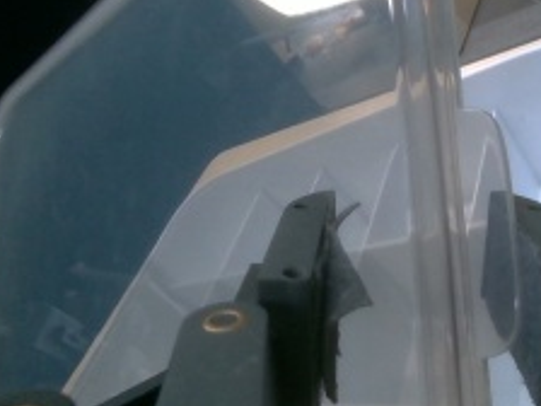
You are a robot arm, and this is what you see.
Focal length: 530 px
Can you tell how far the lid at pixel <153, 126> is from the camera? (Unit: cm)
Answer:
24.6 centimeters
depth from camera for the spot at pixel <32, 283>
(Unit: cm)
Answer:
28.1 centimeters
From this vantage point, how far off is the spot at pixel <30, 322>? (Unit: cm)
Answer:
27.8 centimeters
